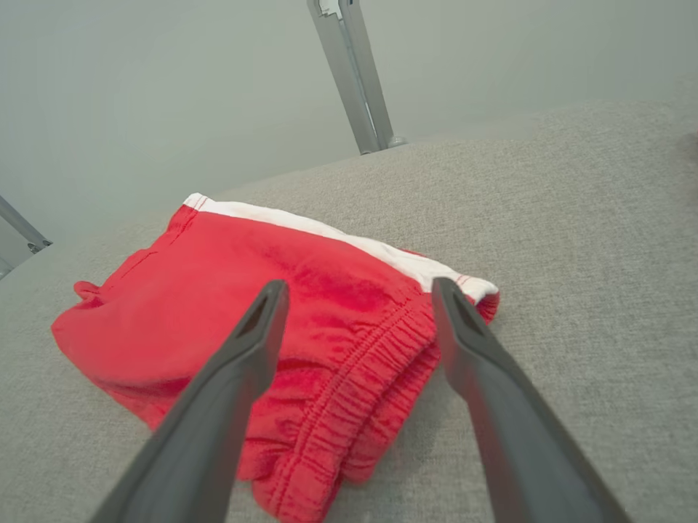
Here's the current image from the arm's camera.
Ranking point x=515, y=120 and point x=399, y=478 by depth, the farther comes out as point x=515, y=120.
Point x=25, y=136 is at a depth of 0.742 meters.
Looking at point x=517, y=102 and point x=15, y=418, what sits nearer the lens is point x=15, y=418.
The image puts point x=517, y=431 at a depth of 0.065 meters.
